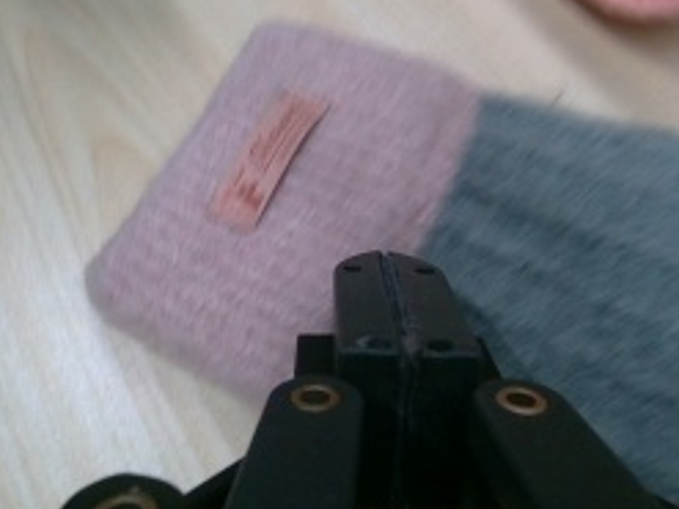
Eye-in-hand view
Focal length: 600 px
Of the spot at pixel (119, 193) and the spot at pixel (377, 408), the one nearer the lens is the spot at pixel (377, 408).
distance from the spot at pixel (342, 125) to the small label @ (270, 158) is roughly 0.7 inches
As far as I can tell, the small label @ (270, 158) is 5.5 inches from the camera.
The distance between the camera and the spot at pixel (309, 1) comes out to 6.1 inches.
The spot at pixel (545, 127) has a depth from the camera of 5.3 inches.
